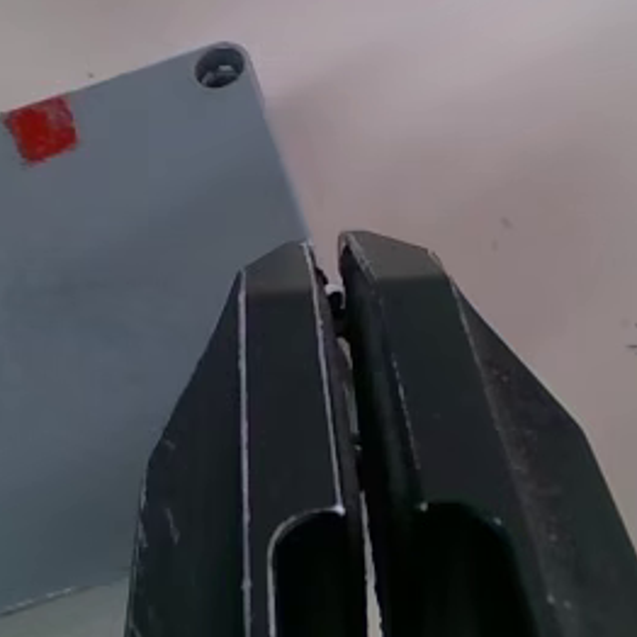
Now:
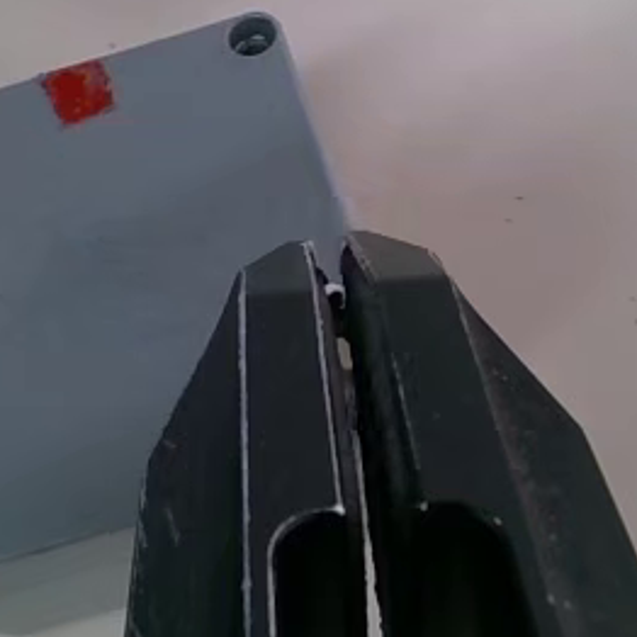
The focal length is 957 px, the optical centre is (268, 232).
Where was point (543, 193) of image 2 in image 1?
[527, 220]
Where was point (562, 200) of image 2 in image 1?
[547, 228]
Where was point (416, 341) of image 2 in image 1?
on the gripper
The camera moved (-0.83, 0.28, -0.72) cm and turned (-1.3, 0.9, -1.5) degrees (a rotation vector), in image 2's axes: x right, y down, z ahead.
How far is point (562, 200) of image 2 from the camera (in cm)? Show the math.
Match in image 1: (547, 228)
Lens distortion: small
Without the rotation = (547, 228) rotated by (1.3, -0.9, 1.5) degrees = (531, 213)
Parallax in x = 531 - 562 = -31 px
Pixels from centre = 531 - 268 = 263 px
Depth = (focal length * move right - pixels from centre * move ahead) / parallax = (957 * (-0.83) - 263 * (-0.72)) / (-31) = (-794.31 - (-189.36)) / (-31) = -604.95 / (-31) = 19.5 cm
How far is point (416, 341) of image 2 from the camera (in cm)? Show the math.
Match in image 1: it moves with the camera, so can't triangulate
Depth: about 7.7 cm
